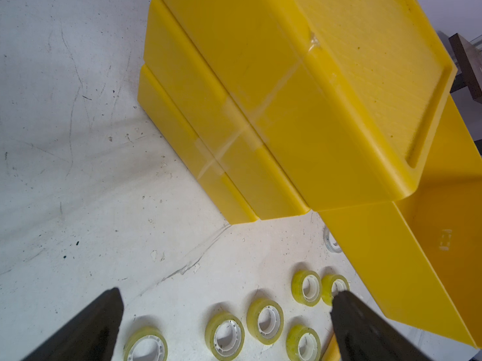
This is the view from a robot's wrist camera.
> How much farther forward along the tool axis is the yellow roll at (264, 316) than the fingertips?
12.9 centimeters
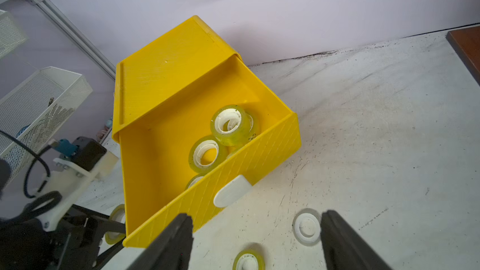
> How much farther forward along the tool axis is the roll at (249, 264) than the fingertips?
10.6 centimeters
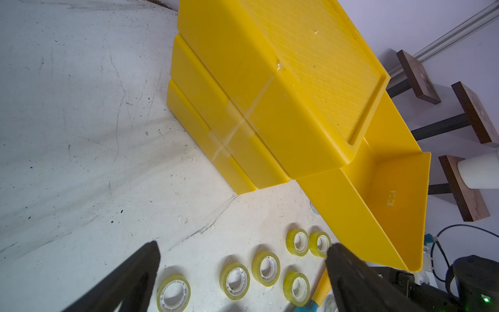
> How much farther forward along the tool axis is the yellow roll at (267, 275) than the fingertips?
12.1 centimeters
